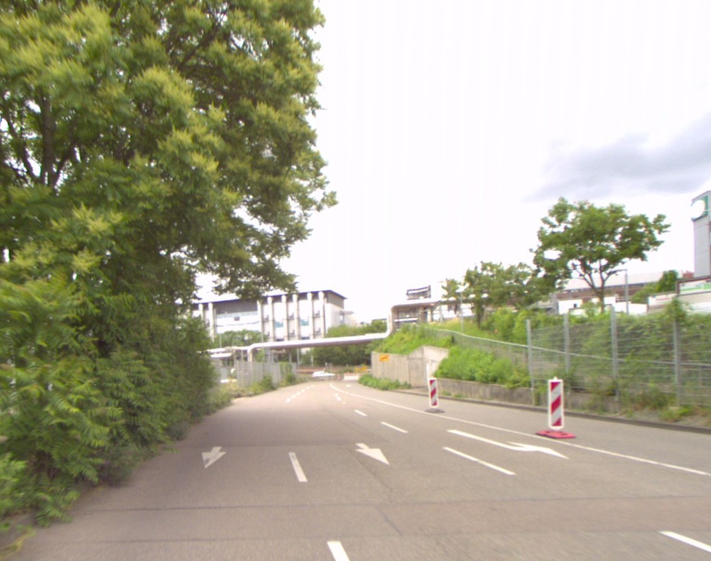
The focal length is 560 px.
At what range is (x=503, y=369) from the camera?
26.1 m

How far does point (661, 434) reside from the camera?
13334mm

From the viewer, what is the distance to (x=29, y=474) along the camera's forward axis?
16.7ft

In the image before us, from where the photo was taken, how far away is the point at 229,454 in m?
11.1

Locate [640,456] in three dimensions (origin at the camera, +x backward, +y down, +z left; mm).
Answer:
(-10224, 3052, -4687)

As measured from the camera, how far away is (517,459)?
31.8 ft

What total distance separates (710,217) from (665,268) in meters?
7.27

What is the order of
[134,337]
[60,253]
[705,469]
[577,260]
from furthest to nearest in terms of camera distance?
1. [577,260]
2. [705,469]
3. [134,337]
4. [60,253]

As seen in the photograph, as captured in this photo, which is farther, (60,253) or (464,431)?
(464,431)

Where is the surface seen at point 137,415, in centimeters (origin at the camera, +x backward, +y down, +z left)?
(-913, 234, 389)

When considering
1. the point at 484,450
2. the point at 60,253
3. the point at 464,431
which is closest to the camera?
the point at 60,253

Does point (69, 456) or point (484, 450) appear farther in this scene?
point (484, 450)

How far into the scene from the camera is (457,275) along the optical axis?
53969 millimetres

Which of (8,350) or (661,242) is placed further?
(661,242)

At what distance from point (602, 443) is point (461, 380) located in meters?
18.4

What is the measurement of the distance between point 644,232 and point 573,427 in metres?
16.0

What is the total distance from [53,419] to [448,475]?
5.60m

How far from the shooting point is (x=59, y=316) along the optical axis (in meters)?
5.58

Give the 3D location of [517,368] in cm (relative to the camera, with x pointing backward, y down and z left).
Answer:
(-2418, 372, -630)

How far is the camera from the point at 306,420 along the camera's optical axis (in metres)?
17.0

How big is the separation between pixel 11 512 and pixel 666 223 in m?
28.6

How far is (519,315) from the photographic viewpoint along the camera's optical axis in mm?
33281

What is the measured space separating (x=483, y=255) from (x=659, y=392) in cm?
3770
